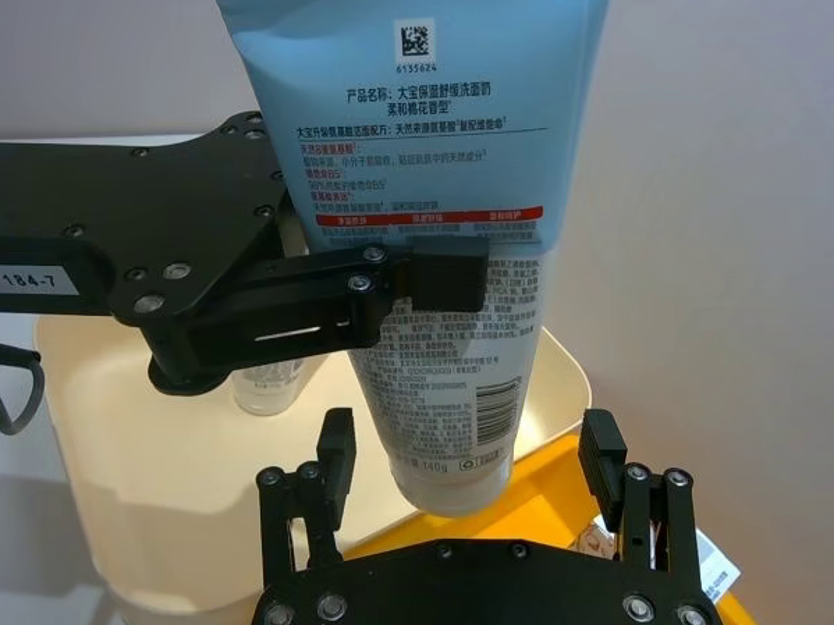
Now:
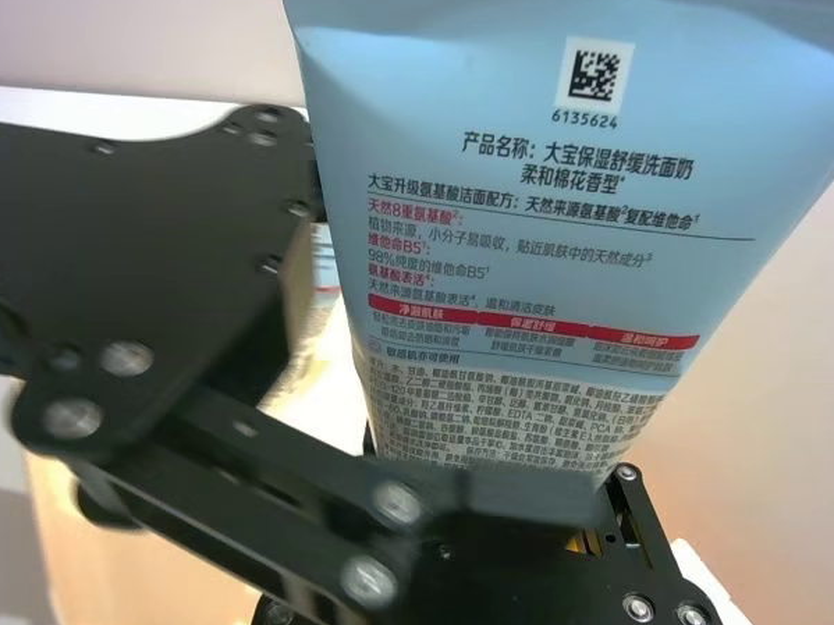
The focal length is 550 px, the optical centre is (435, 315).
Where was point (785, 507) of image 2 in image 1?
[747, 441]
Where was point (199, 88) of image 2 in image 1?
[192, 122]
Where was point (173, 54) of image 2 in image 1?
[165, 94]
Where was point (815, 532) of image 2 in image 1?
[774, 460]
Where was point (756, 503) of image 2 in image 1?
[723, 442]
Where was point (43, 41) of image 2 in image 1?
[49, 95]
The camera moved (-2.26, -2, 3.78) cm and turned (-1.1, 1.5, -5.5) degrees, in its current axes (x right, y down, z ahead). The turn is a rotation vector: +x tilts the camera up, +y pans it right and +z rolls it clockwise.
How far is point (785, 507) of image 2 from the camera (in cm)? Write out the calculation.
Same point in image 1: (747, 441)
Lens distortion: small
With the camera's turn undone = (747, 441) rotated by (1.1, -1.5, 5.5) degrees = (714, 456)
Parallax in x = 714 - 785 = -71 px
Pixels from centre = 714 - 435 = 279 px
Depth = (focal length × move right - pixels from centre × move ahead) / parallax = (550 × (-2.26) - 279 × 3.78) / (-71) = (-1243 - 1054.62) / (-71) = -2297.62 / (-71) = 32.4 cm
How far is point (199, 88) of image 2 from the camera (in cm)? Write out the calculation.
Same point in image 1: (192, 122)
Lens distortion: small
With the camera's turn undone = (192, 122) rotated by (1.1, -1.5, 5.5) degrees = (193, 84)
Parallax in x = 193 - 199 = -6 px, too small to triangulate
Depth ≈ 58.2 cm
